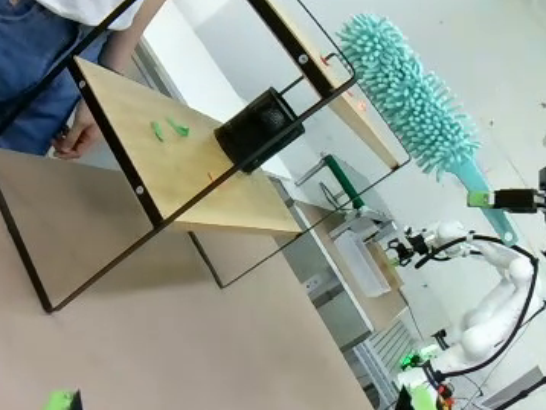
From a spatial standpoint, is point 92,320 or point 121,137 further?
point 92,320

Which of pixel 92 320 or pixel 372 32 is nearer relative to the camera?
pixel 92 320

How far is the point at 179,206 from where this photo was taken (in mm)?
504

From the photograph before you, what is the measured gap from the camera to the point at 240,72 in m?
2.076

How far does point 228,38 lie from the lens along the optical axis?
76.59 inches

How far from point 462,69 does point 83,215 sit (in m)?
3.203

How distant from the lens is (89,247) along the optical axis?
0.656 m

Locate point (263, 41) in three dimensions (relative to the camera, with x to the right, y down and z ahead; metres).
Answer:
(-0.029, -0.620, 2.031)

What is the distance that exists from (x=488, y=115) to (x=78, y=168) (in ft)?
10.012

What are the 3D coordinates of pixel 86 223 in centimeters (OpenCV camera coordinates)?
(-24.3, 2.1, 68.9)

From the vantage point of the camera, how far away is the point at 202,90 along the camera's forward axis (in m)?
1.303

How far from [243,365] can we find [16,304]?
40.2 cm

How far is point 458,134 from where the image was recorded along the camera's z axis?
749 mm

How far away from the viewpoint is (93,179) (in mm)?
781

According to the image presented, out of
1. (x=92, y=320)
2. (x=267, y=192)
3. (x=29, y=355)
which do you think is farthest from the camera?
(x=267, y=192)

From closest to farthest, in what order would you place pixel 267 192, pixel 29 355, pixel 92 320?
pixel 29 355
pixel 92 320
pixel 267 192

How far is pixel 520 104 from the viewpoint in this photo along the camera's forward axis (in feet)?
10.438

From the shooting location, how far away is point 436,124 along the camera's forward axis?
752 millimetres

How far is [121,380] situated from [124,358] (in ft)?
0.100

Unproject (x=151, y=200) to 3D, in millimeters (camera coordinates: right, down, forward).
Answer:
(-105, -5, 469)

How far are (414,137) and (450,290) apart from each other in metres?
2.665

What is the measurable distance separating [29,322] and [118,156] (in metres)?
0.184
